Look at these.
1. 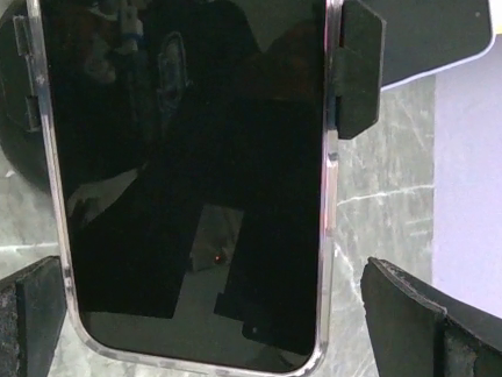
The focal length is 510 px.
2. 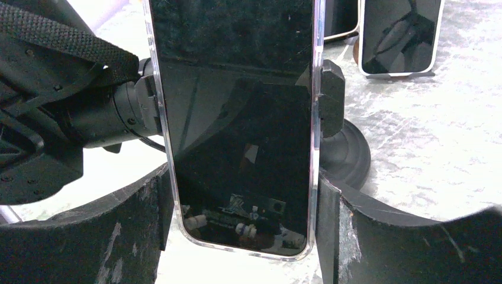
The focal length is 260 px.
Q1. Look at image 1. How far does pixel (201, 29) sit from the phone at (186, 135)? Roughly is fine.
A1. approximately 24 mm

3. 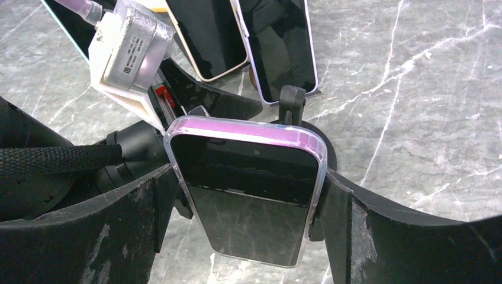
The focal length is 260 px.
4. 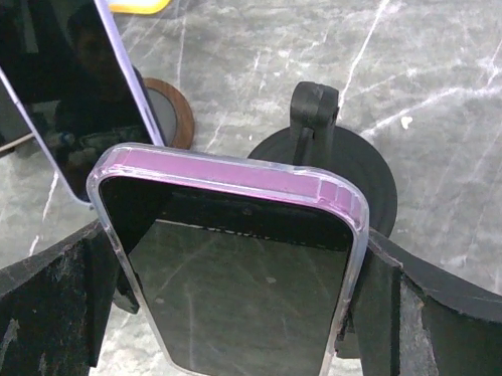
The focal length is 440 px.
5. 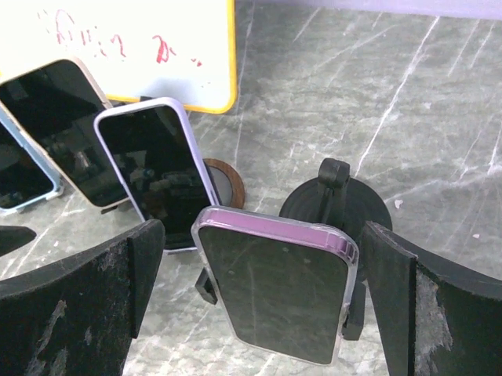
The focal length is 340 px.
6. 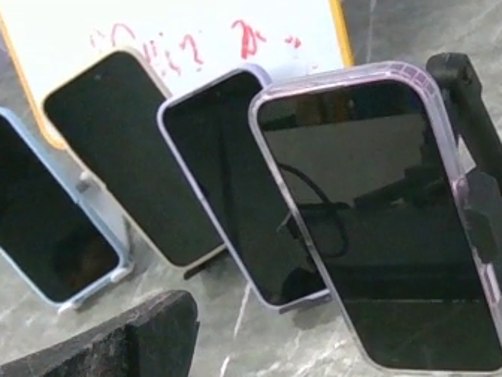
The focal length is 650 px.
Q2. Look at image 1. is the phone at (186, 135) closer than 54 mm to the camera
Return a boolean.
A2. false

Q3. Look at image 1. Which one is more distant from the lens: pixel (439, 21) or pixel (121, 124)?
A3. pixel (439, 21)

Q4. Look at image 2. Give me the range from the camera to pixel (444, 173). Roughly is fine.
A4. approximately 237 mm

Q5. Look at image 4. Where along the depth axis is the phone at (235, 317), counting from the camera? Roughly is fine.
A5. approximately 152 mm

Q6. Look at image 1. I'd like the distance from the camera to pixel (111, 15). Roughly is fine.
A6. approximately 115 mm

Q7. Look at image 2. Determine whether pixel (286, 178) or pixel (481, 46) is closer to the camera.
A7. pixel (286, 178)

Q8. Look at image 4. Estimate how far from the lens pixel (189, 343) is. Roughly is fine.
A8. approximately 175 mm

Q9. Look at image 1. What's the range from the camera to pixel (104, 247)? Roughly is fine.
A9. approximately 131 mm

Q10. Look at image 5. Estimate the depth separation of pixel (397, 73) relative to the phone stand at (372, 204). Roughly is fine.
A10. approximately 62 mm

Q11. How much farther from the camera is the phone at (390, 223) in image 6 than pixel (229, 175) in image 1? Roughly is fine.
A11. 132 mm

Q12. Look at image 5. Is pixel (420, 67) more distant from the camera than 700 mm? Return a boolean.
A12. false

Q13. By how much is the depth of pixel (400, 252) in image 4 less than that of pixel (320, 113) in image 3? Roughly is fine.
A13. 231 mm

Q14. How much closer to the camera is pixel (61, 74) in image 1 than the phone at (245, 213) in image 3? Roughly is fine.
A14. 22 mm

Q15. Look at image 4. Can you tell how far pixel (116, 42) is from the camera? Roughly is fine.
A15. approximately 247 mm

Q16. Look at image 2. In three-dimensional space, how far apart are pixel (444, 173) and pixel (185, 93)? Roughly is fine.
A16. approximately 247 mm

